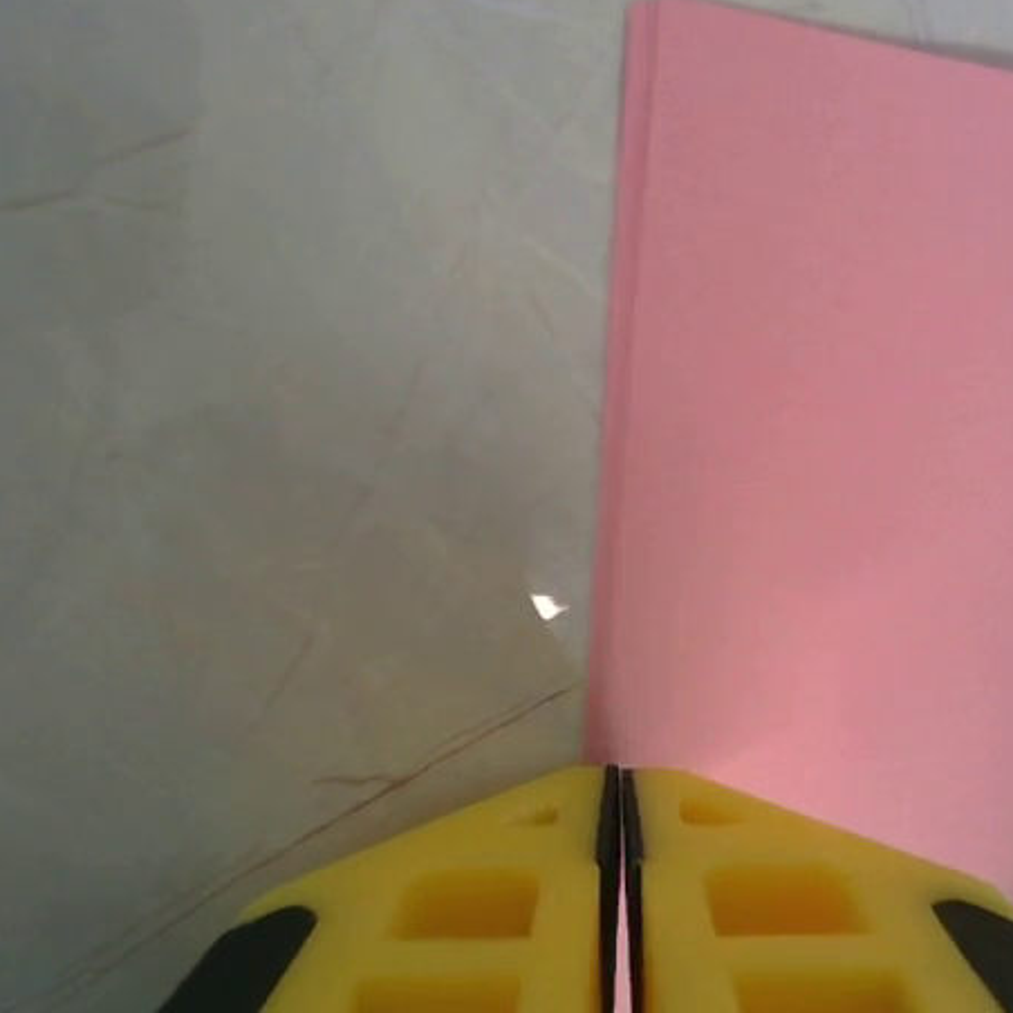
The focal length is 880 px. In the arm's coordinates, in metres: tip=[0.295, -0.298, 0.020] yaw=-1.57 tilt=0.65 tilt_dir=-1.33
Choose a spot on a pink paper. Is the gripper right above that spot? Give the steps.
Pink paper: pixel (897, 261)
Spot straight below the gripper: (607, 799)
Gap right in the picture ≈ 0.036 m
Gap up in the picture ≈ 0.055 m
Picture right, in the arm's axes = (cos(yaw), sin(yaw)) = (cos(-1.57), sin(-1.57)) = (0.001, -1.000)
Picture up, in the arm's axes = (-sin(yaw), cos(yaw)) = (1.000, 0.001)
Move = gap right × picture right + gap up × picture up = 0.036 × (0.001, -1.000) + 0.055 × (1.000, 0.001) = (0.055, -0.036) m
Target = tip + move = (0.295, -0.298) + (0.055, -0.036) = (0.350, -0.334) m
Distance to move = √(0.055² + (-0.036)²) = 0.066 m
Lined up (within 0.02 m)? 0.066 ≥ 0.02, so no
